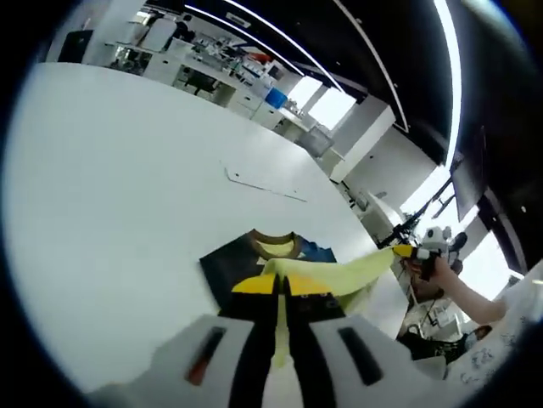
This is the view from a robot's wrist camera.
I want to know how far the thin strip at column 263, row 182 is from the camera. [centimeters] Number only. 51.6
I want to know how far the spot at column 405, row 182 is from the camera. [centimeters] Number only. 403.8
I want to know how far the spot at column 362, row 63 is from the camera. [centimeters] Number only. 277.4
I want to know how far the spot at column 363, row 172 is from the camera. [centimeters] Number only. 490.0
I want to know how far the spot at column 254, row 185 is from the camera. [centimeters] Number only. 47.2
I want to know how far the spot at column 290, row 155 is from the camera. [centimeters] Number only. 92.9
